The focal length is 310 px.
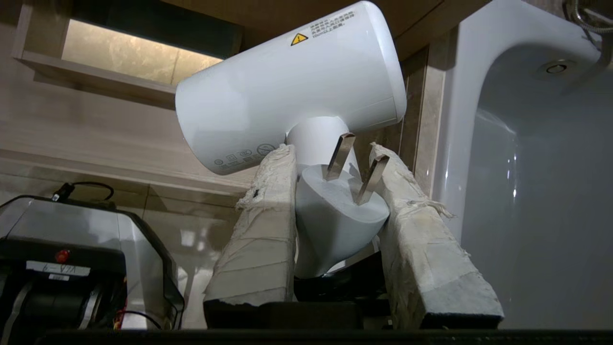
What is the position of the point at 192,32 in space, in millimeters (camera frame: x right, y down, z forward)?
(-293, -358, 779)

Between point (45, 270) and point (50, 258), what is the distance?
28 mm

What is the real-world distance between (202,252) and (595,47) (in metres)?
1.220

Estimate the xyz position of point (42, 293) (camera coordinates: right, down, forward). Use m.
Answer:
(-0.602, 0.273, 0.694)

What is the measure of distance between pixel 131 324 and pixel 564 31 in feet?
4.157

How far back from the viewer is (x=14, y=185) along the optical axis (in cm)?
83.6

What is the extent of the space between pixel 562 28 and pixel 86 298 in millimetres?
1297

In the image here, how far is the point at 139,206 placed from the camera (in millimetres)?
972

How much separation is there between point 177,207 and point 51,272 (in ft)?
1.204

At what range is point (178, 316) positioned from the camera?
35.22 inches

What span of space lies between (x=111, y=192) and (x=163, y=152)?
32.4 cm

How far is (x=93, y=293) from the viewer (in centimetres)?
74.1

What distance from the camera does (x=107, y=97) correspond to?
0.705 meters

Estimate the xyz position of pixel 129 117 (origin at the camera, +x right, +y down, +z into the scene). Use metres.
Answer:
(-0.421, -0.132, 0.722)

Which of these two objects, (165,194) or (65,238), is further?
(165,194)

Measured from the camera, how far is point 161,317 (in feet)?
2.607

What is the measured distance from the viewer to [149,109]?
735 millimetres

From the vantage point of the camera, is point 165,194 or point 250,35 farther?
point 165,194

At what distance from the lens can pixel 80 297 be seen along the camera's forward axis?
0.721 metres

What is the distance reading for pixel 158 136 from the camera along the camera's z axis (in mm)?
741
